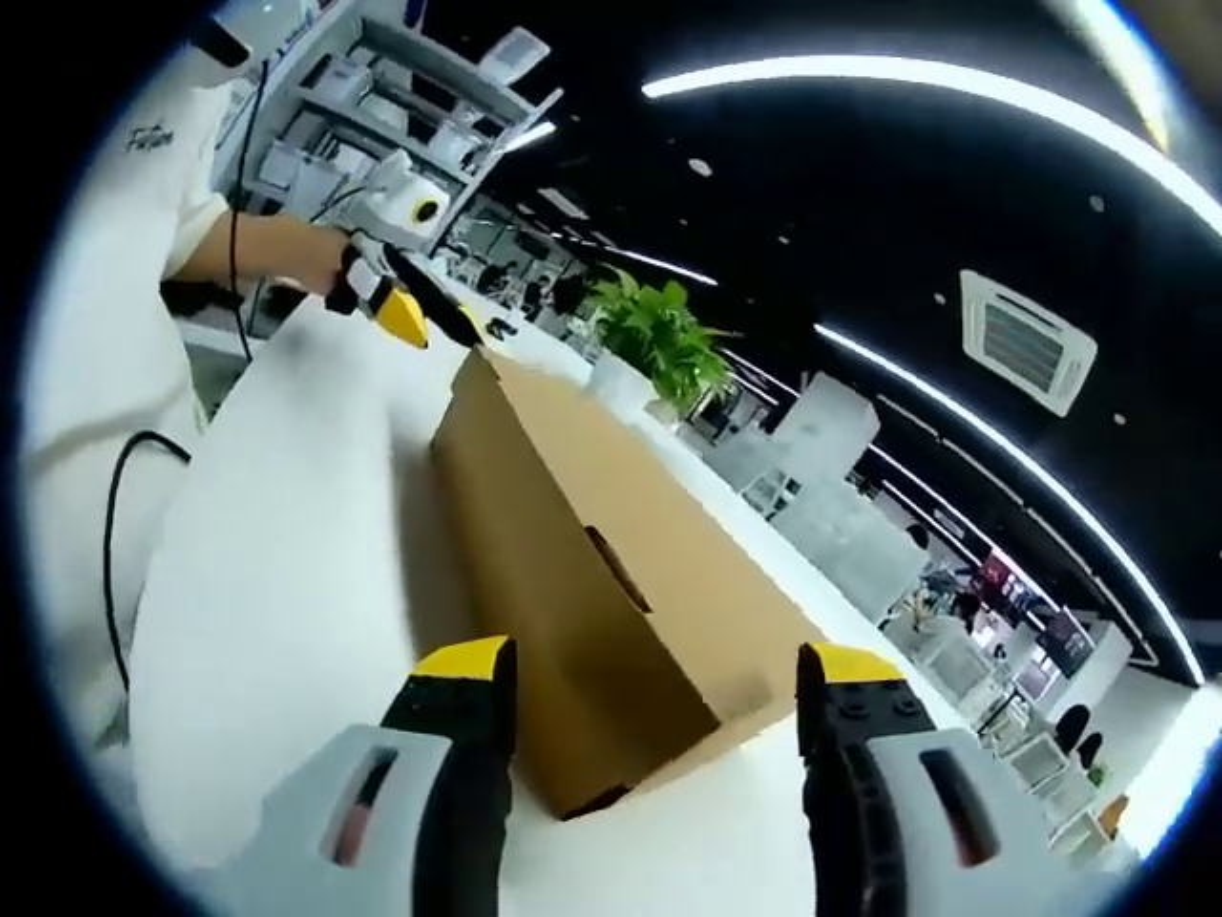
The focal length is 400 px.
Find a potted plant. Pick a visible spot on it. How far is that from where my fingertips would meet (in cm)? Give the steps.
Where the fingertips would meet: pixel (674, 631), depth ≈ 12.8 cm
Potted plant: pixel (659, 352), depth ≈ 80.4 cm
Forward = object depth - fingertip depth = 80.4 - 12.8 = 67.6 cm
Right of the fingertips ≈ 2.7 cm
Down from the fingertips ≈ -29.2 cm
Distance = √(forward² + right² + down²) = √(67.6² + 2.7² + (-29.2)²) = 73.7 cm
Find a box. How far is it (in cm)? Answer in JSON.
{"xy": [659, 640], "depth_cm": 11.3}
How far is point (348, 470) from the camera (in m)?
0.203
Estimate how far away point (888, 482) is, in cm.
492.2
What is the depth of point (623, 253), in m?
4.890
